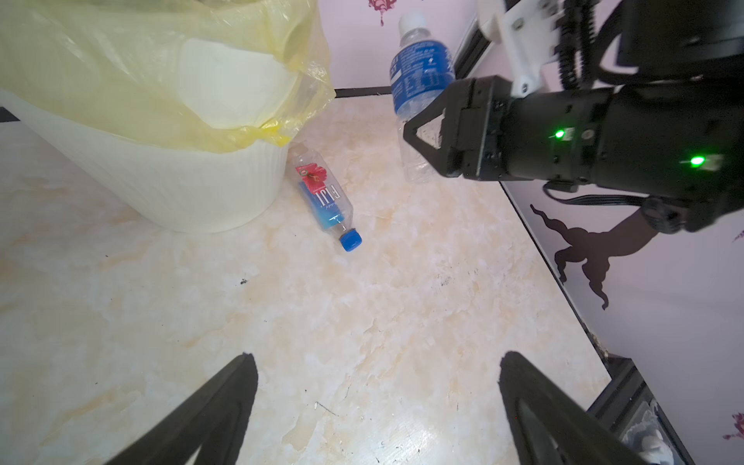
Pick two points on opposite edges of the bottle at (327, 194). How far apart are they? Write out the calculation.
Actual span ≈ 5.5 cm
Edges: (309, 206), (340, 187)
Span in pixels = √((340 - 309)² + (206 - 187)²) = 36 px
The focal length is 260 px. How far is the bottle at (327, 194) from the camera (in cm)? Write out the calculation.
Depth = focal length × actual span / span in pixels = 260 × 5.5 / 36 = 39.7 cm
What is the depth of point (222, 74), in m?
0.15
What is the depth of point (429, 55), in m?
0.24
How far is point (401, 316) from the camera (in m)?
0.42
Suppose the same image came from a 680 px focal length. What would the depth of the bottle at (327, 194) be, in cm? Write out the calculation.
Depth = focal length × actual span / span in pixels = 680 × 5.5 / 36 = 103.9 cm
